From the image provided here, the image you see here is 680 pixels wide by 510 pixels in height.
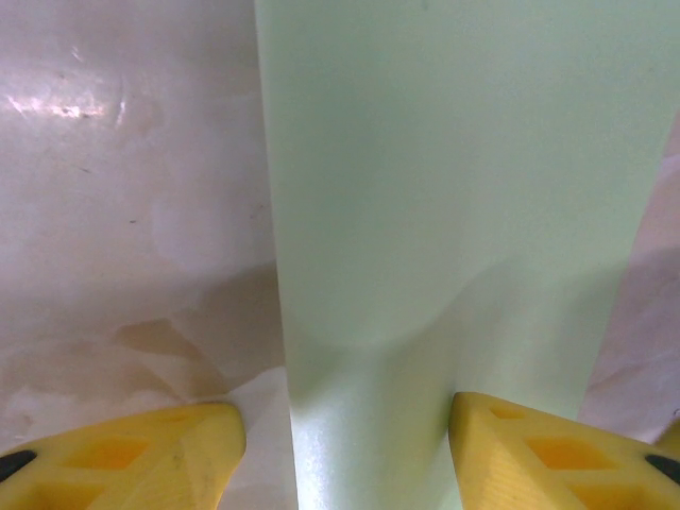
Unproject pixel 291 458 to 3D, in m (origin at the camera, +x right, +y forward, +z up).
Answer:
(-0.010, 0.098, -0.047)

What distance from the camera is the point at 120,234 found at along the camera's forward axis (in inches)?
2.60

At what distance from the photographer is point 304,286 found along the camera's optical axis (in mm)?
77

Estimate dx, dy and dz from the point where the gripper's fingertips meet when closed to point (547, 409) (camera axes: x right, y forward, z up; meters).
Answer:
(0.060, 0.024, -0.009)

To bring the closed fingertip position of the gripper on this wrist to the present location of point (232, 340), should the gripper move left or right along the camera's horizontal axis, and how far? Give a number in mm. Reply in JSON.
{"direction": "left", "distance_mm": 20}

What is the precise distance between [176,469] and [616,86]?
105mm

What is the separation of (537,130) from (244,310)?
64mm

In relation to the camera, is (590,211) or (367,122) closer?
(367,122)

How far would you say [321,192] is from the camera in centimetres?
7.0

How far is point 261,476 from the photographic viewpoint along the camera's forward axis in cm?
9.8

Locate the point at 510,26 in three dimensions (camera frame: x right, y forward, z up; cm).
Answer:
(2.9, 6.8, 3.8)

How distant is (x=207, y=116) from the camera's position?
0.06 m

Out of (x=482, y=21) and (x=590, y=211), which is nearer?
(x=482, y=21)

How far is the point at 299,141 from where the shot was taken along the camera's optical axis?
0.217ft

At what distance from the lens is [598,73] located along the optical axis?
76mm

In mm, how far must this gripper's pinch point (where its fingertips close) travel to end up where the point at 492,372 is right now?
40

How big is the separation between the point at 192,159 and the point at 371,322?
0.144ft

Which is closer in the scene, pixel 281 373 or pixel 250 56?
pixel 250 56

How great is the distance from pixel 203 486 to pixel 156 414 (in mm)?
18

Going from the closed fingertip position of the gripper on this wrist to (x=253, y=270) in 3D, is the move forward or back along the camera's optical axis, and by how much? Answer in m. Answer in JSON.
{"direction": "back", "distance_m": 0.019}

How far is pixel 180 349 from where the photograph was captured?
3.06 inches

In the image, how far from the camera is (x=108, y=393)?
0.08 m

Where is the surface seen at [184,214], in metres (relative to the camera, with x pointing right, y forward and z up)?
(-0.024, 0.068, 0.007)
